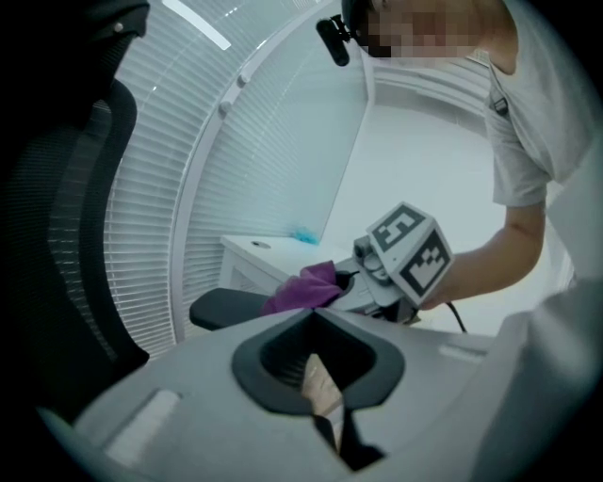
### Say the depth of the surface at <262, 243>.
Somewhere near 19 in.

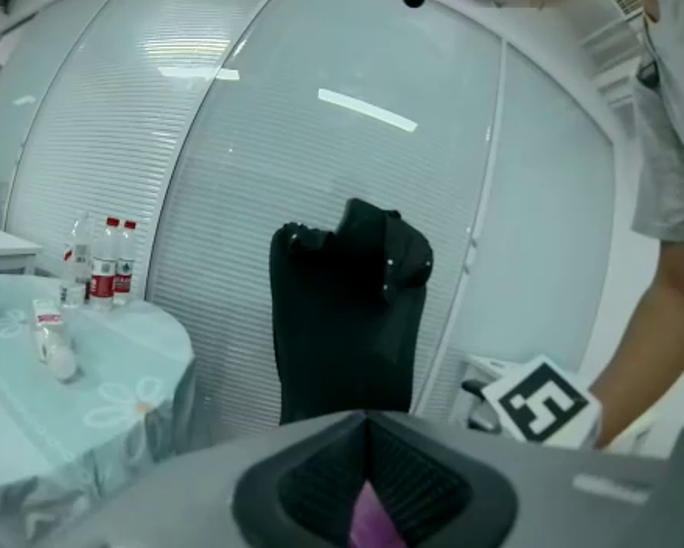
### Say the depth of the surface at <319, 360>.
Somewhere near 20 in.

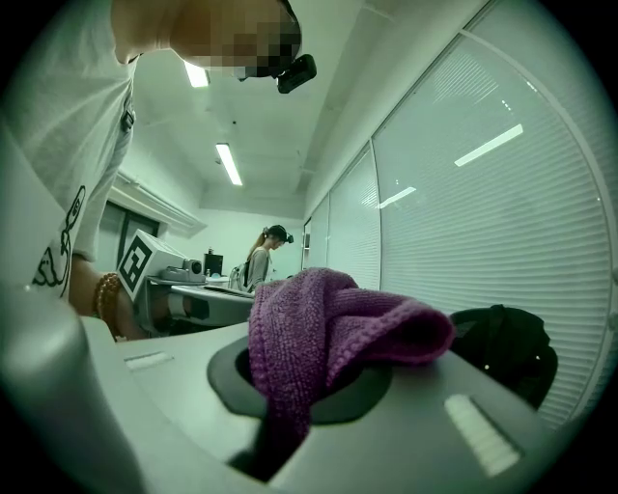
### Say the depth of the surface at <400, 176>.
Somewhere near 32 in.

